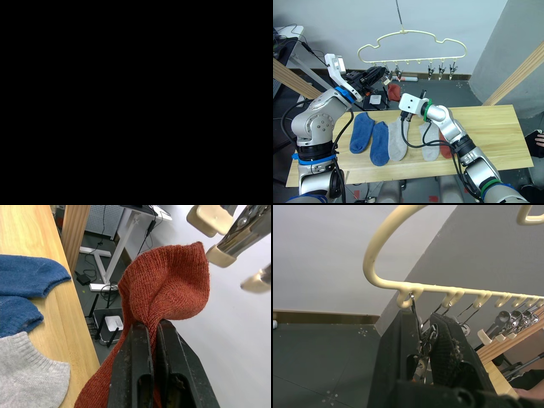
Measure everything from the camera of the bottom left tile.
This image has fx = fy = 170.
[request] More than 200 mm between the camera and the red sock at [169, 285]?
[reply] no
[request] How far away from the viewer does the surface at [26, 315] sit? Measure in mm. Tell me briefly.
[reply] The z-distance from the camera to the surface at [26, 315] is 205 mm.
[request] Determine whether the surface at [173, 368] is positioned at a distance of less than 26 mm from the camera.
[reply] no
